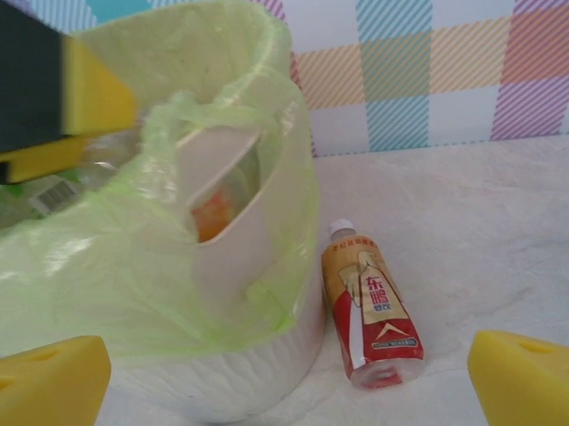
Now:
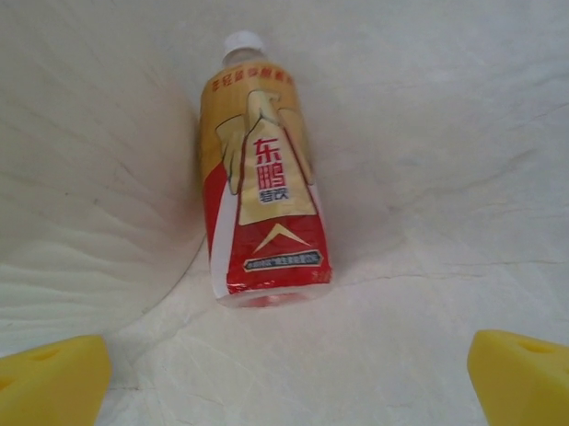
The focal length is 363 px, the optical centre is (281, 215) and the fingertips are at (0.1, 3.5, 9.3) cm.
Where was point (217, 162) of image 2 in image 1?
[343, 290]
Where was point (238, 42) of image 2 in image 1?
[341, 225]
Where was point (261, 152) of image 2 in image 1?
[370, 283]
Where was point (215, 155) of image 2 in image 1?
[340, 287]
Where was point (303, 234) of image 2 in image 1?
[403, 329]
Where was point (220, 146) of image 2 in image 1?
[342, 282]
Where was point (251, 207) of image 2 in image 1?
[370, 314]
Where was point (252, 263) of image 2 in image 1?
[377, 344]
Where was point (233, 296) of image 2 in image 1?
[365, 368]
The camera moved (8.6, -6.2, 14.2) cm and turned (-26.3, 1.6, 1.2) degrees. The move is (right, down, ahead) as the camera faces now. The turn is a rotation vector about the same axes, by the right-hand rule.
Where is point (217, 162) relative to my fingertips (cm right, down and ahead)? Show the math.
Match in image 1: (343, 290)
Lens distortion: small
With the camera's turn undone = (343, 290) rotated by (26.3, -1.6, -1.2) degrees = (333, 119)
Shift in x = 333 - 217 = 116 px
Pixels from centre = 333 - 281 = 52 px
Depth = (focal length · move right - pixels from centre · move ahead) / shift = (363 · 8.6 - 52 · 14.2) / 116 = (3121.8 - 738.4) / 116 = 2383.4 / 116 = 20.5 cm
Right of the camera = (x - centre x) · depth / focal length = (217 - 281) · 20.5 / 363 = -3.6 cm
Down from the camera = (y - centre y) · depth / focal length = (162 - 215) · 20.5 / 363 = -3.0 cm
From the fingertips = (right, down, depth) - fingertips = (-3.6, -3.0, 20.5) - (0.1, 3.5, 9.3) = (-3.7, -6.5, 11.2) cm
Would closing now pinch that exact spot? no
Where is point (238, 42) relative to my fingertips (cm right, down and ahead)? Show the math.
Match in image 1: (341, 225)
Lens distortion: small
With the camera's turn undone = (341, 225) rotated by (26.3, -1.6, -1.2) degrees = (334, 47)
Shift in x = 334 - 238 = 96 px
Pixels from centre = 334 - 281 = 53 px
Depth = (focal length · move right - pixels from centre · move ahead) / shift = (363 · 8.6 - 53 · 14.2) / 96 = (3121.8 - 752.6) / 96 = 2369.2 / 96 = 24.7 cm
Right of the camera = (x - centre x) · depth / focal length = (238 - 281) · 24.7 / 363 = -2.9 cm
Down from the camera = (y - centre y) · depth / focal length = (42 - 215) · 24.7 / 363 = -11.8 cm
From the fingertips = (right, down, depth) - fingertips = (-2.9, -11.8, 24.7) - (0.1, 3.5, 9.3) = (-3.0, -15.3, 15.4) cm
Would closing now pinch that exact spot? no
